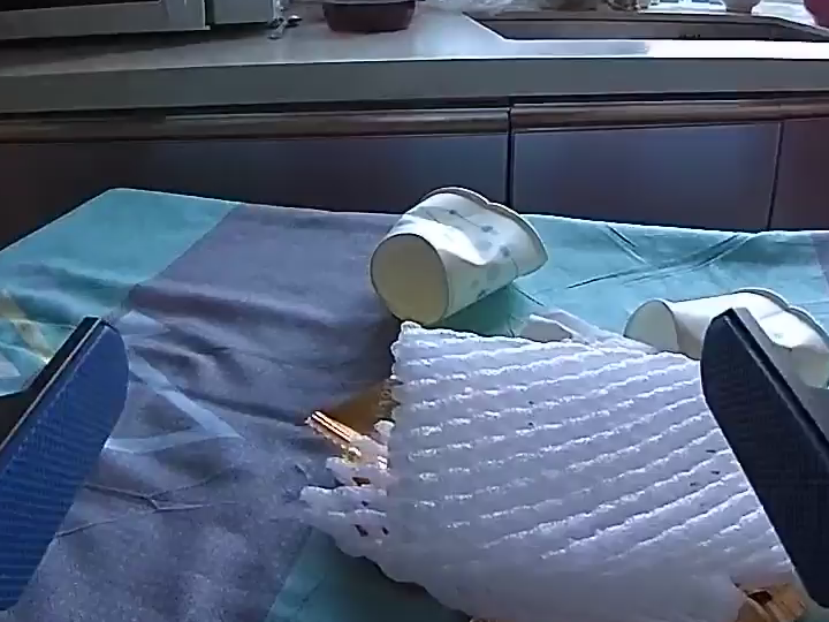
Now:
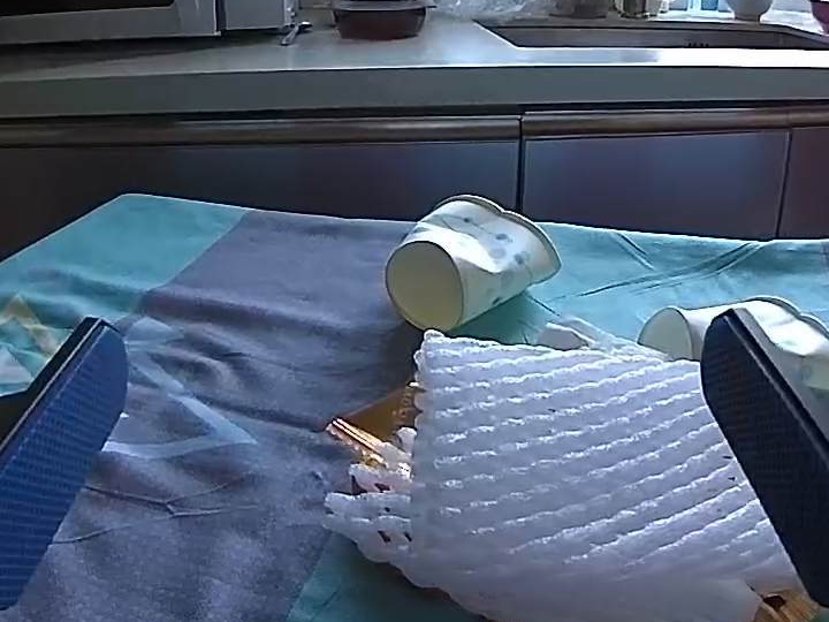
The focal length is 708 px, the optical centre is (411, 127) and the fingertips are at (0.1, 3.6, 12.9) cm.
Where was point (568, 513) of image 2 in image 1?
[546, 507]
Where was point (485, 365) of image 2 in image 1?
[462, 357]
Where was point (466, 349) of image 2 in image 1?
[444, 341]
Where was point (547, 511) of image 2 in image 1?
[524, 506]
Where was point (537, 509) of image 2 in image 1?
[513, 503]
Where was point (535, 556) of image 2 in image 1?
[512, 552]
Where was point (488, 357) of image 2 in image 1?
[466, 349]
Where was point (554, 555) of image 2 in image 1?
[531, 551]
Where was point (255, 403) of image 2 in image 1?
[239, 397]
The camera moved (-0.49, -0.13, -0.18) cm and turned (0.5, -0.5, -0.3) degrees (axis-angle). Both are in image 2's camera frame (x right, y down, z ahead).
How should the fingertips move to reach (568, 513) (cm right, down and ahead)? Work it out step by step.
In image 1: (546, 507)
Lens distortion: too large to triangulate
Estimated depth: about 14.9 cm
Right of the camera: about 3.8 cm
Down from the camera: about 9.3 cm
Offset = (right, down, depth) - fingertips = (3.8, 9.3, 14.9) - (0.1, 3.6, 12.9) = (3.7, 5.7, 2.0) cm
Between the fingers? no
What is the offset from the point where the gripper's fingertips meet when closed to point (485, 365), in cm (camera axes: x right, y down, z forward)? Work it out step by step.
In image 1: (462, 357)
Lens distortion: small
Corrected for the turn = (462, 357) rotated by (-0.5, 0.5, 0.3) degrees = (467, 364)
Parallax in x = 467 - 485 = -18 px
Pixels from centre = 467 - 411 = 56 px
Depth = (focal length * move right - pixels from centre * move ahead) / parallax = (708 * (-0.49) - 56 * (-0.18)) / (-18) = (-346.92 - (-10.08)) / (-18) = -336.84 / (-18) = 18.7 cm
Right of the camera: about 2.0 cm
Down from the camera: about 6.6 cm
Offset = (right, down, depth) - fingertips = (2.0, 6.6, 18.7) - (0.1, 3.6, 12.9) = (1.9, 3.0, 5.8) cm
Between the fingers? no
